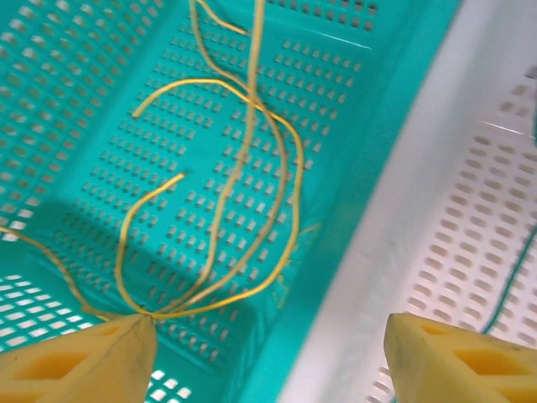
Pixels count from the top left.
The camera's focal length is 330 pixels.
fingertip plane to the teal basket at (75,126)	20cm
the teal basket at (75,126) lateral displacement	left: 16cm
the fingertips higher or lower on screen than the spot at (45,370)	higher
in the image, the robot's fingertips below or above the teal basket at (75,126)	below
